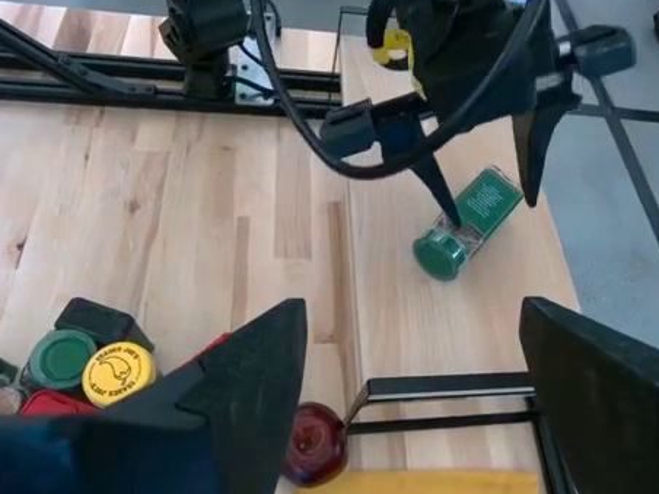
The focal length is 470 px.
Is it the spot at (624, 79) or the plank at (403, 327) that's farther from the camera? Use a full sentence.
Answer:
Ranking the spot at (624, 79) and the plank at (403, 327) by depth, the farther comes out as the spot at (624, 79).
I'd like the distance from the camera to the spot at (328, 219). (Unit: inches) Use a full sentence.
Answer:
Looking through the camera, the spot at (328, 219) is about 23.0 in away.
Which would the camera see as farther away: the spot at (588, 251) or the spot at (199, 318)? Use a full sentence.
Answer:
In terms of distance to the camera, between the spot at (588, 251) and the spot at (199, 318) the larger belongs to the spot at (588, 251).
In this picture, how far from the camera is the spot at (191, 9), in inches? Tell me briefly.
Answer:
The depth of the spot at (191, 9) is 20.0 in.
Could you figure out which of the spot at (607, 322) and the spot at (177, 223) is farther away? Use a full sentence.
Answer:
Comparing the spot at (177, 223) and the spot at (607, 322), the more distant object is the spot at (607, 322).
